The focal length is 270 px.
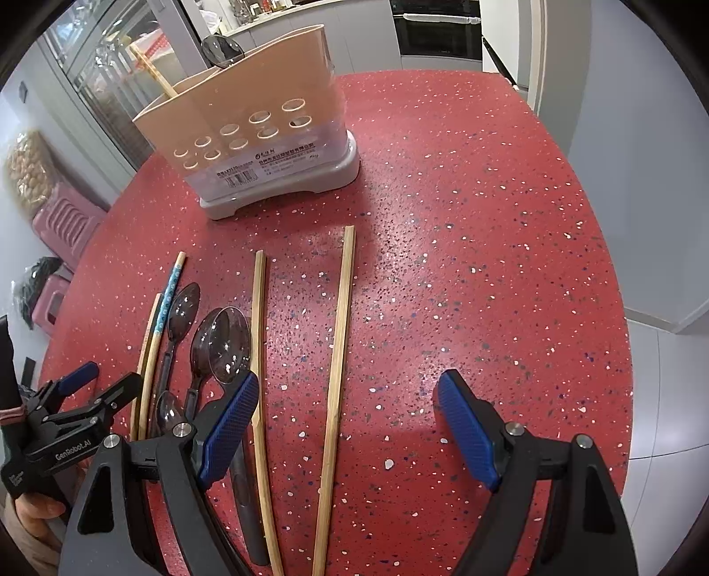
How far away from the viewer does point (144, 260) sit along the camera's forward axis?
0.242 m

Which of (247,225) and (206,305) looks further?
(247,225)

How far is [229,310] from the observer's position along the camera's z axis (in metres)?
0.178

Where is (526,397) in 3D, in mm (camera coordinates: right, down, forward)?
(94, 50, 115)

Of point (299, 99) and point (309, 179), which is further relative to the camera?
point (309, 179)

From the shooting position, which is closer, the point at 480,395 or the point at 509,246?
the point at 480,395

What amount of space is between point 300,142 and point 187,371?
182mm

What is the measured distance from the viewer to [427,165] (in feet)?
0.670

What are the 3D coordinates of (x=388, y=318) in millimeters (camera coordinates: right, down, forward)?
(23, 9, 153)

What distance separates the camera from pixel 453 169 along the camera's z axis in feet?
0.643

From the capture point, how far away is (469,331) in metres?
0.138

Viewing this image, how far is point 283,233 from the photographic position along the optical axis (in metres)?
0.201

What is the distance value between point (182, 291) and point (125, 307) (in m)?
0.098

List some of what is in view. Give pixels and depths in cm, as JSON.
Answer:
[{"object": "bamboo chopstick", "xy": [338, 377], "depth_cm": 14.0}, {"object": "utensil holder", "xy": [248, 133], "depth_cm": 15.5}]

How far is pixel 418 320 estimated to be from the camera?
148mm

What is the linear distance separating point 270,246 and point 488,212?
16.4 cm

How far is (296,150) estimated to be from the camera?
0.574ft

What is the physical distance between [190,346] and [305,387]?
0.093 metres
